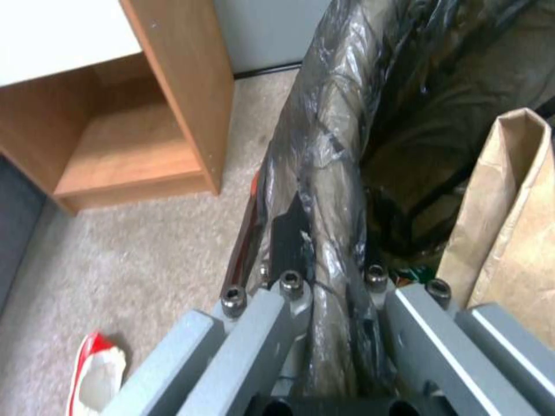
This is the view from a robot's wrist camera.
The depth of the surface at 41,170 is 25.0 inches.
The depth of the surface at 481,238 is 8.9 inches.
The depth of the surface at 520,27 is 7.3 inches.
